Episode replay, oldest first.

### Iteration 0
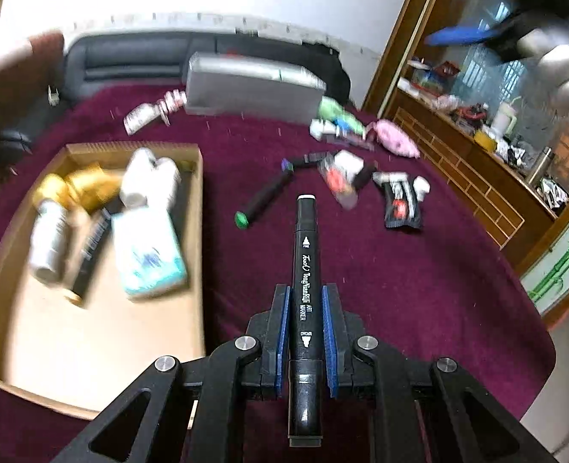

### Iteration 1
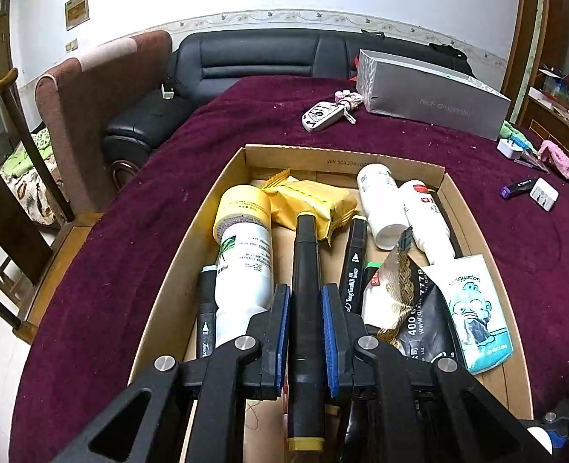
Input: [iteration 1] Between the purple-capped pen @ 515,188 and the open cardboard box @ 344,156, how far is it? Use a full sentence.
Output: A string stretched from the open cardboard box @ 344,156 to the purple-capped pen @ 515,188 would measure 259 mm.
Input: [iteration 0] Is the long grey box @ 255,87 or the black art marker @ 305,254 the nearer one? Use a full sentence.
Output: When the long grey box @ 255,87 and the black art marker @ 305,254 are compared by distance to the camera, the closer is the black art marker.
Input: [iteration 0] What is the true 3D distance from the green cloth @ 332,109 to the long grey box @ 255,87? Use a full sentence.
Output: The direct distance between the green cloth @ 332,109 and the long grey box @ 255,87 works out to 261 mm.
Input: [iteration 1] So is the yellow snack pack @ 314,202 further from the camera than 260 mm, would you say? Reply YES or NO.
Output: NO
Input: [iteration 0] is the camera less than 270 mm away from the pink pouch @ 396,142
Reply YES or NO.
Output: NO
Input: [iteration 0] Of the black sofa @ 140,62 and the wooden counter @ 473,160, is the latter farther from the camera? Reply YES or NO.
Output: NO
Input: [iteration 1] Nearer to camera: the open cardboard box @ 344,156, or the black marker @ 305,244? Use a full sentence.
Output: Looking at the open cardboard box @ 344,156 and the black marker @ 305,244, what sits nearer the lens is the black marker.
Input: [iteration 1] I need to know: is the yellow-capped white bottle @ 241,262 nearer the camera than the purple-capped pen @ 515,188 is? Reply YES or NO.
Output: YES
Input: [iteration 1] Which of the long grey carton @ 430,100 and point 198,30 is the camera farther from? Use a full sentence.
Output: In terms of distance to the camera, between the long grey carton @ 430,100 and point 198,30 the larger belongs to point 198,30.
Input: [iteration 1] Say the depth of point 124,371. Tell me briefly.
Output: The picture puts point 124,371 at a depth of 119 mm.
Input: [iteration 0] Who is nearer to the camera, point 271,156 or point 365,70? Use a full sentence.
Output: Of point 271,156 and point 365,70, the lower depth value goes to point 271,156.
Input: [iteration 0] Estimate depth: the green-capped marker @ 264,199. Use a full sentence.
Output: Measured from the camera, the green-capped marker @ 264,199 is 326 mm away.
